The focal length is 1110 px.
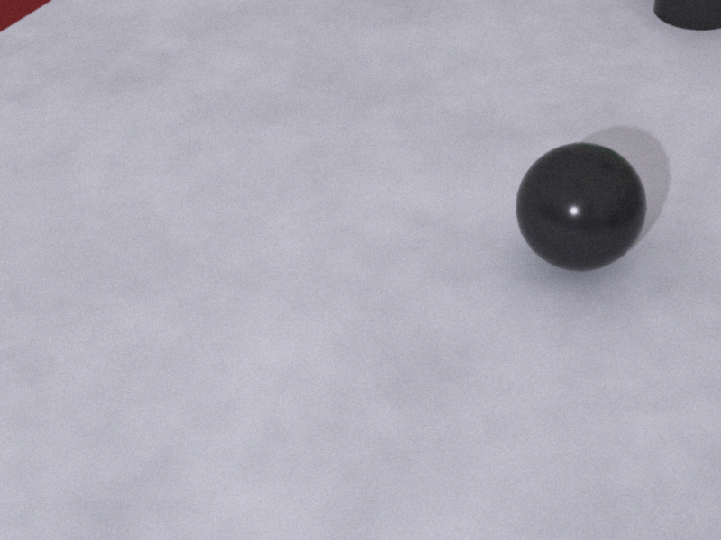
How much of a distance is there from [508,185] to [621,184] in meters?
0.09

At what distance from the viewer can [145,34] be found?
0.69 m

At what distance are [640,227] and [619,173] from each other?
0.087 ft

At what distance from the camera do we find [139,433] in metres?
0.44

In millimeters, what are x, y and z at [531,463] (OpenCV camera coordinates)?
(64, 73, 418)

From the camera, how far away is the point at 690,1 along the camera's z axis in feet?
2.14

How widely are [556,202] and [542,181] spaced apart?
0.040 feet

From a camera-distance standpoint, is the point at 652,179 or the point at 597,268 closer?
the point at 597,268

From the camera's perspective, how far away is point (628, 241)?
18.67 inches

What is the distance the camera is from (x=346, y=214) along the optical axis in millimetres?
542

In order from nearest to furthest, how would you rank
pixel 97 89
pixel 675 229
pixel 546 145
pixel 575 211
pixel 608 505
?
1. pixel 608 505
2. pixel 575 211
3. pixel 675 229
4. pixel 546 145
5. pixel 97 89

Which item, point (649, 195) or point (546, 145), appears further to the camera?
point (546, 145)

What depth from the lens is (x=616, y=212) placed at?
0.46 metres

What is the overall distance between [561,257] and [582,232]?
0.02 metres

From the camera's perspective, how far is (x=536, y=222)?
47.4 cm

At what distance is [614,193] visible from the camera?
0.46 metres

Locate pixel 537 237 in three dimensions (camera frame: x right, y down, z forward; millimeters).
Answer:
(76, -14, 477)
